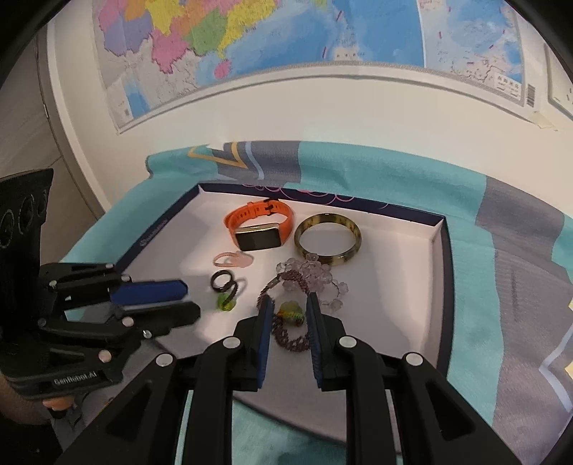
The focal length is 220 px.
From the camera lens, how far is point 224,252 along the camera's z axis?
0.21 m

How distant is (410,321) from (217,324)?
147 mm

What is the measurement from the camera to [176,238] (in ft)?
0.80

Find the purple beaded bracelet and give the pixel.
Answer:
(283,335)

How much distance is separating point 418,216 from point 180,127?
0.45 meters

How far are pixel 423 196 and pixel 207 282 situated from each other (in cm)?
26.3

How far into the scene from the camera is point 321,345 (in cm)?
7.9

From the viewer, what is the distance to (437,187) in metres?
0.21

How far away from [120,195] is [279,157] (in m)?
0.95

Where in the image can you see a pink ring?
(232, 259)

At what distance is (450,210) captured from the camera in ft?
0.71

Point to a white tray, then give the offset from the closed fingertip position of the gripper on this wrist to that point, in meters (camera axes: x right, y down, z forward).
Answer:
(438, 250), offset (0.132, -0.034, 0.032)

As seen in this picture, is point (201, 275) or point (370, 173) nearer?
point (201, 275)

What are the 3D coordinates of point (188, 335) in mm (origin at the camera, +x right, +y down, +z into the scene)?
(-81, 72, 156)

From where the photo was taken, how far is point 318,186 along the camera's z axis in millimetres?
296

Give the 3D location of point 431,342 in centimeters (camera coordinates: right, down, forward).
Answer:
(9.9, 6.5, 11.8)

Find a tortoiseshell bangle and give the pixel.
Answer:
(328, 239)

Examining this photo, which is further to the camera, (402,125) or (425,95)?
(402,125)

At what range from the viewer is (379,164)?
238mm

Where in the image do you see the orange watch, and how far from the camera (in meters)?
(260, 229), 0.193 meters

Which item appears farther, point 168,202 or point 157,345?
point 168,202

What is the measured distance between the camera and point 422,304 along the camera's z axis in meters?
0.14
